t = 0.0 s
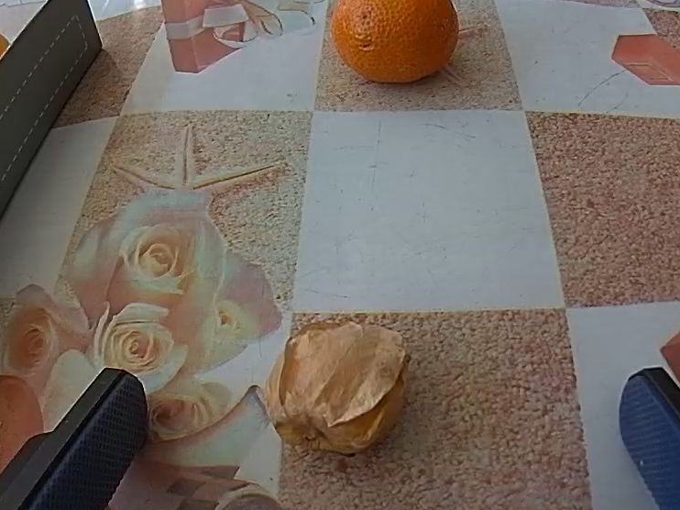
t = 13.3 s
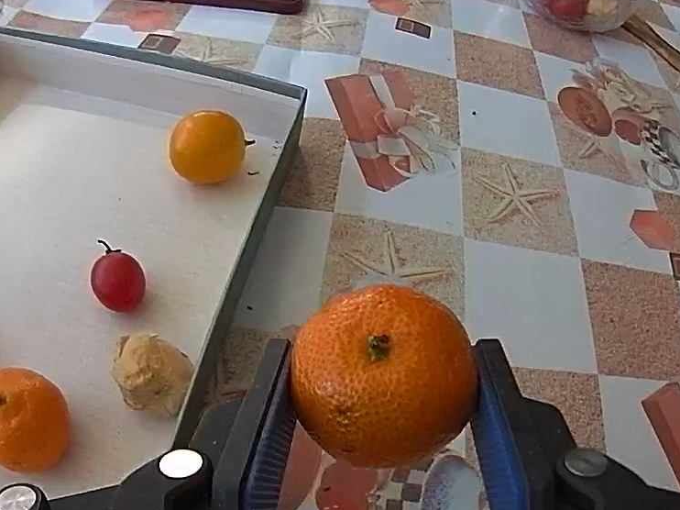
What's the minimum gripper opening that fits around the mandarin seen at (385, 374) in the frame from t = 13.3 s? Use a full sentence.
The mandarin seen at (385, 374) in the frame from t = 13.3 s has a width of 1.4 inches.

